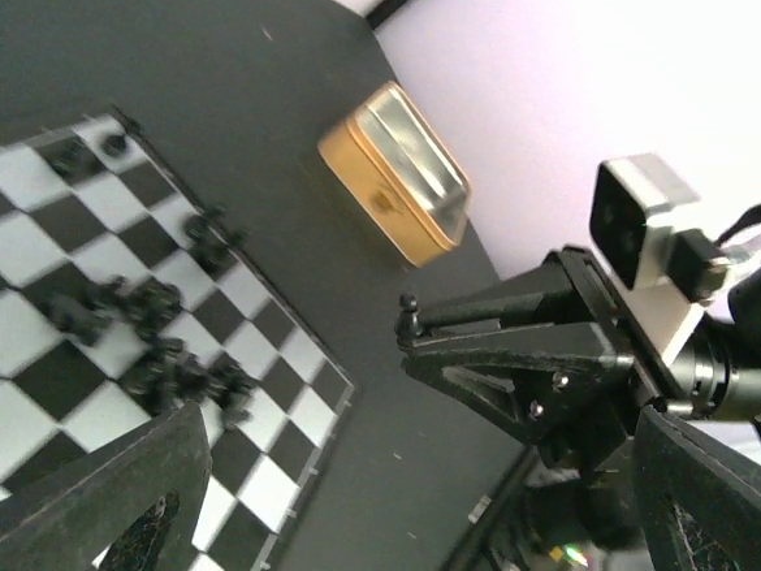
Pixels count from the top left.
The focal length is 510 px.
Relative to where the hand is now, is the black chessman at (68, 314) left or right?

Easy: left.

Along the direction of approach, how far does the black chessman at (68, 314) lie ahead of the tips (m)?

The black chessman at (68, 314) is 0.143 m ahead.

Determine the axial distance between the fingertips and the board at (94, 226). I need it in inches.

7.7 in along the approach axis.

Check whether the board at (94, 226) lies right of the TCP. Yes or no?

No.

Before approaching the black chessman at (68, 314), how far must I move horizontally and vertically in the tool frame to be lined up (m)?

Shift 0.179 m to the left and 0.062 m down.

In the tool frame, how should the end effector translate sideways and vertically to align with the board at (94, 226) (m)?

The alignment correction needed for the board at (94, 226) in the gripper's frame is 0.189 m to the left and 0.035 m down.

